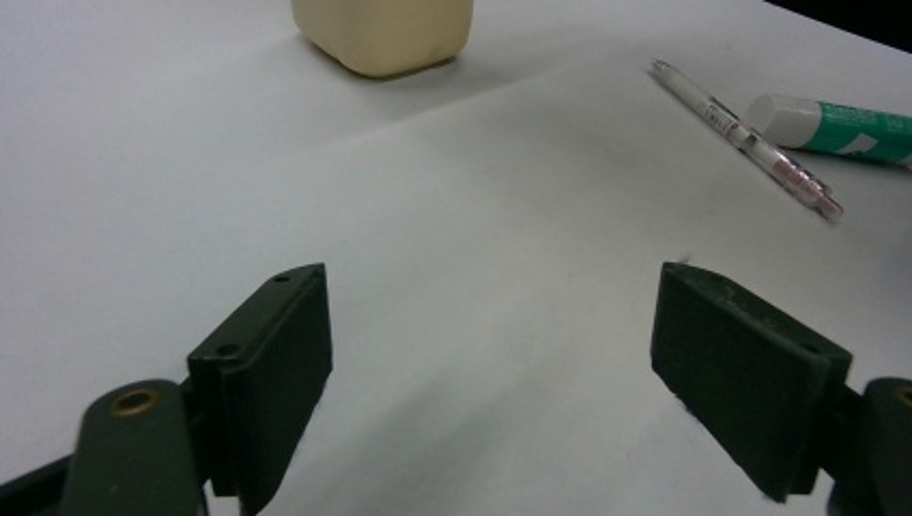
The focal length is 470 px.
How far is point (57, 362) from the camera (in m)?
0.128
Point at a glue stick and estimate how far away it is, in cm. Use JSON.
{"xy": [805, 123], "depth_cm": 24.5}
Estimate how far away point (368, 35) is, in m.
0.229
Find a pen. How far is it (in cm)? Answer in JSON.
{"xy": [796, 179], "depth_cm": 22.9}
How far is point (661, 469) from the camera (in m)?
0.131
